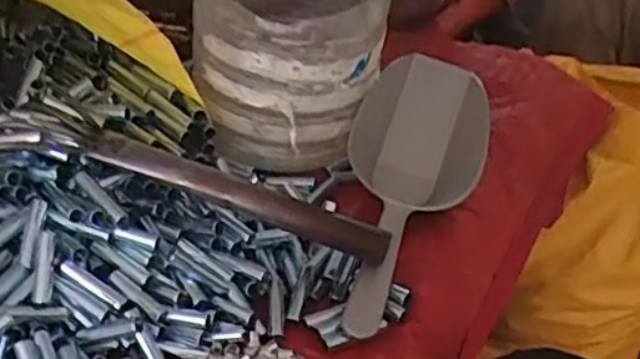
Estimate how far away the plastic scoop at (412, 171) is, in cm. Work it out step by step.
Endpoints: (446, 62), (353, 338)
Physical span ≈ 23.5 cm
Span in pixels = sqrt((446 - 353)^2 + (338 - 62)^2) = 291 px
Focal length ≈ 720 px
Distance from the camera = focal length * physical span / span in pixels = 720 * 23.5 / 291 = 58.1 cm
